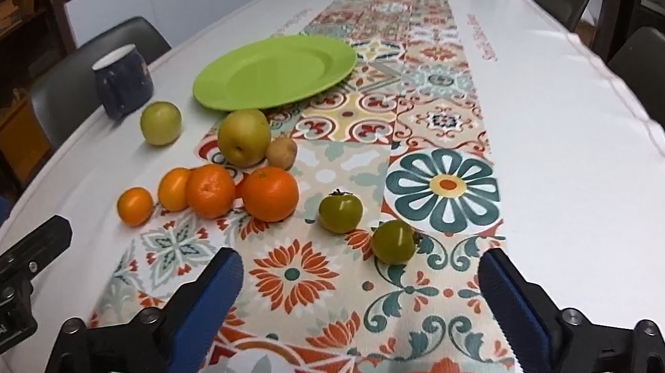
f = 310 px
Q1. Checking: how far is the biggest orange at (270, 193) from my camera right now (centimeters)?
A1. 20.4 centimeters

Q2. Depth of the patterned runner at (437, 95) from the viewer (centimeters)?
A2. 34.7 centimeters

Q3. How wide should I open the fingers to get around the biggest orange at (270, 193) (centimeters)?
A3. 4.1 centimeters

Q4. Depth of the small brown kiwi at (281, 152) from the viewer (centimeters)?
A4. 25.0 centimeters

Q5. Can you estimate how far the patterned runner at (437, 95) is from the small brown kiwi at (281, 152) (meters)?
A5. 0.194 meters

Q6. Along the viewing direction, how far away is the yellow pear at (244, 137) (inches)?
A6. 9.5 inches

